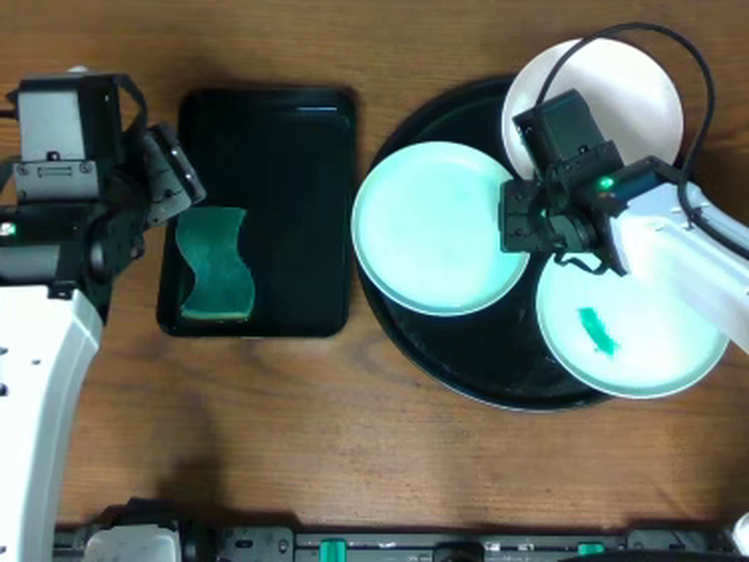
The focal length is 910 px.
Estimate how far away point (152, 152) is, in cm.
67.4
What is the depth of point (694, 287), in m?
0.57
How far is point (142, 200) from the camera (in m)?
0.65
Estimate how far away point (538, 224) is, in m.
0.80
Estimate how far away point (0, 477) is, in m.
0.43
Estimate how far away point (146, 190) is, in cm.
67.2
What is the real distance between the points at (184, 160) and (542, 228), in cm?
31.2
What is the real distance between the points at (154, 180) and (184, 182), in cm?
2.8
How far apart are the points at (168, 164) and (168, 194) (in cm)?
2.3
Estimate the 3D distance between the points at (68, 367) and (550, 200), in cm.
43.9
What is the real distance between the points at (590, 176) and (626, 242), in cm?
9.7
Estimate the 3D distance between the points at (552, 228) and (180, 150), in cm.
31.8
